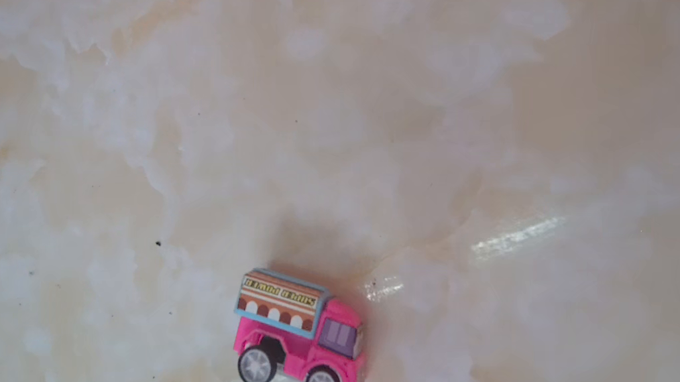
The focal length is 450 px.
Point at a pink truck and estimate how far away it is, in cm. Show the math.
Pixel: (299, 333)
Edge pixels: (238, 322), (362, 355)
Apparent size = √((362 − 238)² + (355 − 322)²) = 128 px
True size ≈ 4.4 cm
Distance = focal length × true size ÷ apparent size = 450 × 4.4 ÷ 128 = 15.5 cm
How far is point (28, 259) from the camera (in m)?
0.21
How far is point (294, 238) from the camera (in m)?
0.18
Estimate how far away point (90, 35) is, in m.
0.20
